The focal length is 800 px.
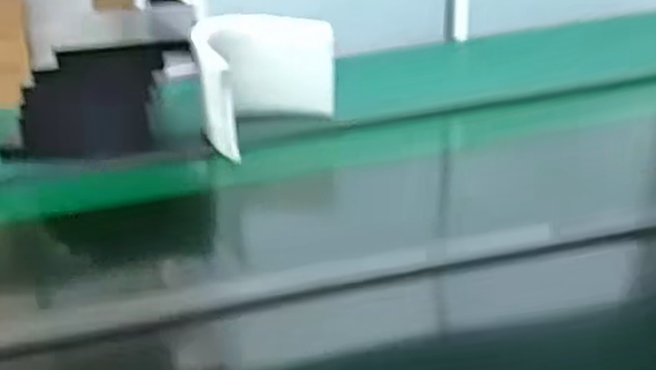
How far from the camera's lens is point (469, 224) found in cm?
170.0

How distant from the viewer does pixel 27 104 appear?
1.08 metres

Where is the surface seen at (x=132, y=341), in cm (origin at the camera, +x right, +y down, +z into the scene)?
(-28.5, 22.7, 113.3)

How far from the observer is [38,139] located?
110.7 centimetres

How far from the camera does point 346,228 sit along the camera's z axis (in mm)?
1218

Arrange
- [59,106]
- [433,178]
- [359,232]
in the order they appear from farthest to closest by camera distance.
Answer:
[433,178] → [359,232] → [59,106]

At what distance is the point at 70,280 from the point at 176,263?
164 mm

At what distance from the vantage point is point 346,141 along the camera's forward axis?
118.5 cm

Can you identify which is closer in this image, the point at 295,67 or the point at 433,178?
the point at 295,67

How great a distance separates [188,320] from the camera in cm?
116.0

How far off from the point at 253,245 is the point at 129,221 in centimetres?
18.9

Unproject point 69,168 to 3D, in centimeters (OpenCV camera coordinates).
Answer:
(-37.6, -2.5, 113.5)

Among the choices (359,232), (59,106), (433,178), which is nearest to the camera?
(59,106)

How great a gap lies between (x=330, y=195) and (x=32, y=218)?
17.41 inches

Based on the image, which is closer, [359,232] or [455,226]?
[359,232]

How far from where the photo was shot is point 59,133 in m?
1.11

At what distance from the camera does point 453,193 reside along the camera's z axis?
166.6 centimetres

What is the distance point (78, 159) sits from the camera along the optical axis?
1134 mm

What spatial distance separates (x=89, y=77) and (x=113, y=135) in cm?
9.0

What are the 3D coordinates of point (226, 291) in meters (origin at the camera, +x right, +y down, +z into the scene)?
(-0.148, 0.155, 1.159)

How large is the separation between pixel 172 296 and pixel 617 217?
0.99m

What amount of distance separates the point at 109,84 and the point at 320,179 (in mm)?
332
